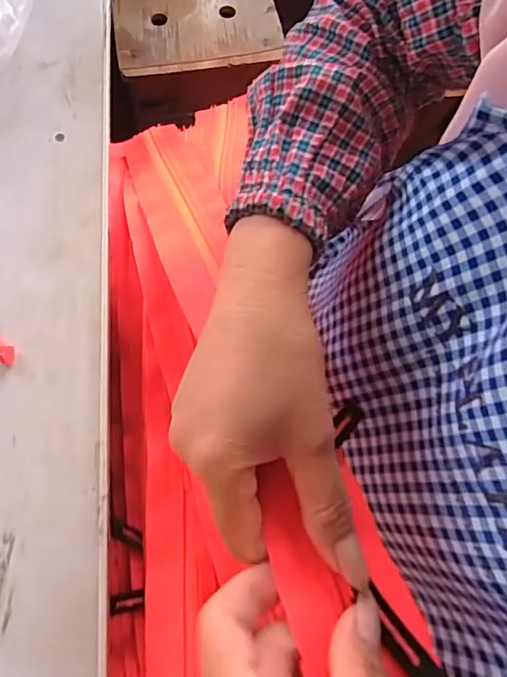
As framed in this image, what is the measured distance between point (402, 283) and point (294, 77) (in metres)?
0.129

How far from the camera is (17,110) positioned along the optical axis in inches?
16.98

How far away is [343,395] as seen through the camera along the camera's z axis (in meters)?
0.346

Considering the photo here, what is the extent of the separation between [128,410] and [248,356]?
0.227 m

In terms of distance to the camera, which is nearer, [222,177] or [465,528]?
[465,528]

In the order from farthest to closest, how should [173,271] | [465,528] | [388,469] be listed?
[173,271]
[388,469]
[465,528]

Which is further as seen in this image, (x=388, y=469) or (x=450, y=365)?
(x=388, y=469)

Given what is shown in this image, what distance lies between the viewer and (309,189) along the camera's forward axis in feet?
0.894

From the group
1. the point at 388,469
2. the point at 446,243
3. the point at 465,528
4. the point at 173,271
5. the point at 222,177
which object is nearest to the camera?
the point at 446,243

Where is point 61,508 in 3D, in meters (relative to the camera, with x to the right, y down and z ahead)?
(-0.130, 0.104, 0.384)

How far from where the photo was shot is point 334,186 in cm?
27.9

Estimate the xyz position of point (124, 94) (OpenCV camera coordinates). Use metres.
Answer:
(-0.188, -0.361, 0.697)

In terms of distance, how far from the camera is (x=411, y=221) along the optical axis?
10.78 inches

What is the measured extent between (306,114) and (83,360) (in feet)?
0.814

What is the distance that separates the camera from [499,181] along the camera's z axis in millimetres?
225

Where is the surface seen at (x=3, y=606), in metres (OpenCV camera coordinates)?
(-0.161, 0.158, 0.378)

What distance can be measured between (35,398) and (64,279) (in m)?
0.090

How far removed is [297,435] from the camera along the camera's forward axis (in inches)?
10.12

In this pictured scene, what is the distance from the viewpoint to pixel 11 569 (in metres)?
0.380

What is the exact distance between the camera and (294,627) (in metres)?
0.261

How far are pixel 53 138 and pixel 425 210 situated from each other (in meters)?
0.333

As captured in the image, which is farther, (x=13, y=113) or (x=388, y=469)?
(x=13, y=113)

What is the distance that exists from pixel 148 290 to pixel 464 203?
238mm
